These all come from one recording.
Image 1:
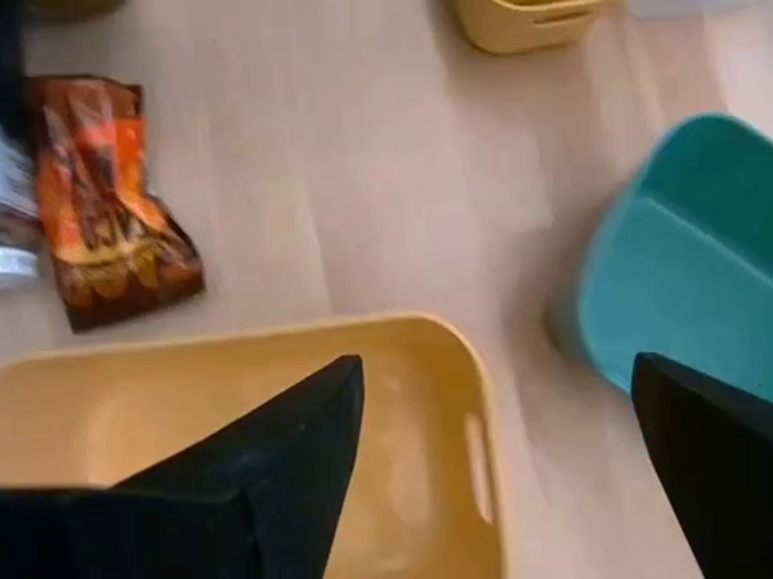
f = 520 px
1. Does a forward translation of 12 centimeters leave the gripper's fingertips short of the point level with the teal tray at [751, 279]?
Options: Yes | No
Yes
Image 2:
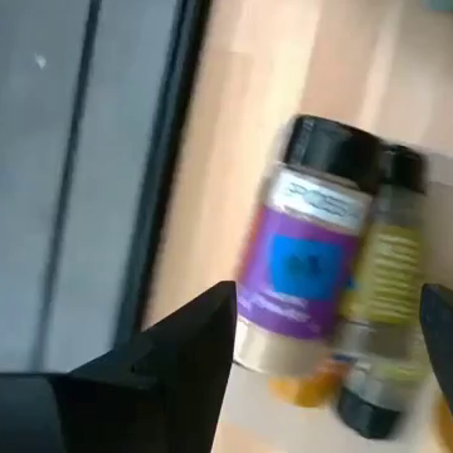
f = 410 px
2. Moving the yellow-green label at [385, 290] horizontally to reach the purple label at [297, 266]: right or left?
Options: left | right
left
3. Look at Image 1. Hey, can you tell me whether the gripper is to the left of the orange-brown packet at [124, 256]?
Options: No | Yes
No
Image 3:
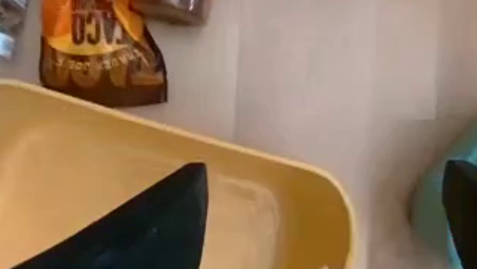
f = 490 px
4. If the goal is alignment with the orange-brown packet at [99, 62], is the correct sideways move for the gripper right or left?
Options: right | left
left
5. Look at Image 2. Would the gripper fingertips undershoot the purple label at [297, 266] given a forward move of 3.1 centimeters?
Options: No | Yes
Yes
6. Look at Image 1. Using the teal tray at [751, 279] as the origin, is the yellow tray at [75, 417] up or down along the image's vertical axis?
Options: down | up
down
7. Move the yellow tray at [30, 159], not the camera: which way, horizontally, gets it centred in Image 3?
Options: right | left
right
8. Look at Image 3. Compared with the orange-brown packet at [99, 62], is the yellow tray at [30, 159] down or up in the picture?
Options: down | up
down
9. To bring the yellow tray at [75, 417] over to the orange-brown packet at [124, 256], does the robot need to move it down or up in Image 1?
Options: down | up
up
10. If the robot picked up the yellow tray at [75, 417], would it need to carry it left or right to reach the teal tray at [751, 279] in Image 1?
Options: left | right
right
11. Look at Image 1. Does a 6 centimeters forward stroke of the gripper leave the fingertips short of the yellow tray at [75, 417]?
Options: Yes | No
Yes
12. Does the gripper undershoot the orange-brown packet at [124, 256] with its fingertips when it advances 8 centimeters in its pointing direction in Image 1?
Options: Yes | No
Yes
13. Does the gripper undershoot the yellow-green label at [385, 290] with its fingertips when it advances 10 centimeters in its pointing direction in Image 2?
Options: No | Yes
No
